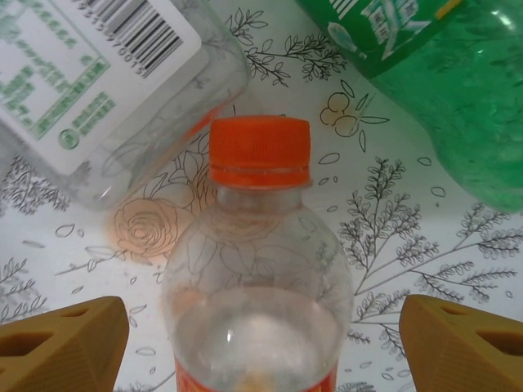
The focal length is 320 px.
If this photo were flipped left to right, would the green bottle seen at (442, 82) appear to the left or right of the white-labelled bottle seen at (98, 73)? Left.
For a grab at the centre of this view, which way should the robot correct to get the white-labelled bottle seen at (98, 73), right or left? Left.
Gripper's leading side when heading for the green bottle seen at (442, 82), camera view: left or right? Right.
